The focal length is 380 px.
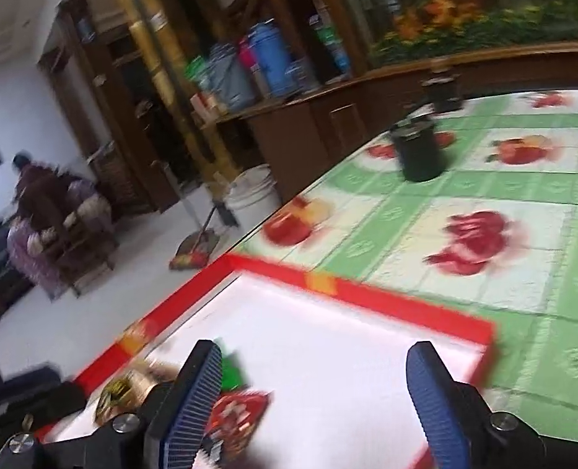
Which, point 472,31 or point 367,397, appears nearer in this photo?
point 367,397

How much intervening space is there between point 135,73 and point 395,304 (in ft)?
14.308

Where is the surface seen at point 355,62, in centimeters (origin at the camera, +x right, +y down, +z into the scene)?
(26.2, -70.1, 141.6)

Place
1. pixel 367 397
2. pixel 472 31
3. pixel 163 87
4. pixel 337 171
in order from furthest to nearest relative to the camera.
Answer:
1. pixel 163 87
2. pixel 472 31
3. pixel 337 171
4. pixel 367 397

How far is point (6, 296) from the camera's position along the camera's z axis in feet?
11.044

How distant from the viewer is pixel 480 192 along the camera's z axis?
0.339 metres

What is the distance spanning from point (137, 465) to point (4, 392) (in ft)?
0.563

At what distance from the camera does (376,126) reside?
5.023 feet

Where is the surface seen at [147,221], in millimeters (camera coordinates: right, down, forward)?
(-1444, -142, 3694)

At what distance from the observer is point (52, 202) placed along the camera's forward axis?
2649 millimetres

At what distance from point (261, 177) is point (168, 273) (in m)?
0.888

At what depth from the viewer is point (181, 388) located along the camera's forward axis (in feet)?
0.297

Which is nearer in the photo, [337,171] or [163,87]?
[337,171]

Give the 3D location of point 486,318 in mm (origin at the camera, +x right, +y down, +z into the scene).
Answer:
(124, 53, 215)

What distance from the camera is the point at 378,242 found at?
0.340m

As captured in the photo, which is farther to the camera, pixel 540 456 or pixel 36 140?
pixel 36 140

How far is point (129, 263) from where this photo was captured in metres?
2.882

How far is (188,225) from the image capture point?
117.88 inches

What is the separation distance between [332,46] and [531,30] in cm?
81.6

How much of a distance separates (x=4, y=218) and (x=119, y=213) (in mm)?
1627

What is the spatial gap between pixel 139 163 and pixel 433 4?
3219 millimetres

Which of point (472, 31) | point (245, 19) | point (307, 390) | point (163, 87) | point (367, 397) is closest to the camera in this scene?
point (367, 397)

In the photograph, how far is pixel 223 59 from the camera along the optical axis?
1.710m
